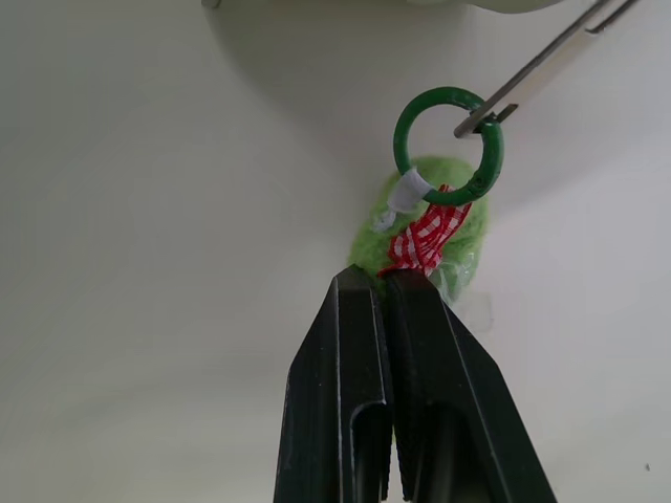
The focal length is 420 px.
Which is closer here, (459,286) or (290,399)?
(290,399)

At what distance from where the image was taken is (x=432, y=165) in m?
0.107

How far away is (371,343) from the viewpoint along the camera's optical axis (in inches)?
2.62

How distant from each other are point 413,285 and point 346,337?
0.062 ft

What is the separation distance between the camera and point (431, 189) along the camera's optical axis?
0.091 metres

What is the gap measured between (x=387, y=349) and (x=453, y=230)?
1.38 inches

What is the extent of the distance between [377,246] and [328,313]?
26 millimetres

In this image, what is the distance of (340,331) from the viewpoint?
0.224 ft

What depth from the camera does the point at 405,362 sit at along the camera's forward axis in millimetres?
66

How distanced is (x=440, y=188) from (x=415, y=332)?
0.043 meters

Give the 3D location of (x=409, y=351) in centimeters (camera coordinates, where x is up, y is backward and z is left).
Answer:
(-1.6, -6.6, -1.3)

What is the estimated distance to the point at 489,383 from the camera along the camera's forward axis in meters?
0.062

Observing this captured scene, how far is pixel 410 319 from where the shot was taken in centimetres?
7.0

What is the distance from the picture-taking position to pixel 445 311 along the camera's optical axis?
7.2 centimetres

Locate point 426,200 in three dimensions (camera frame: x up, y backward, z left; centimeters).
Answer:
(1.1, -9.3, -2.2)
